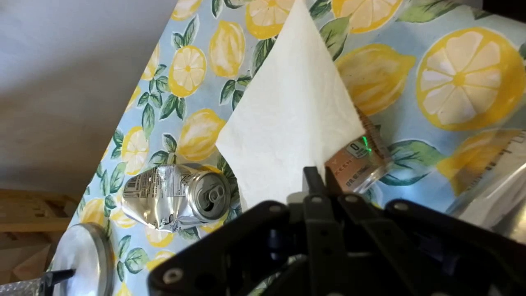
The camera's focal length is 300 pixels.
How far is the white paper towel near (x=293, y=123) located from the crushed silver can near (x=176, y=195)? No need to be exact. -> 9 in.
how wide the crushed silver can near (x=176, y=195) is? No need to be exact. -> 3 in.
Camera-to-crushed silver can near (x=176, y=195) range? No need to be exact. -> 14 in.
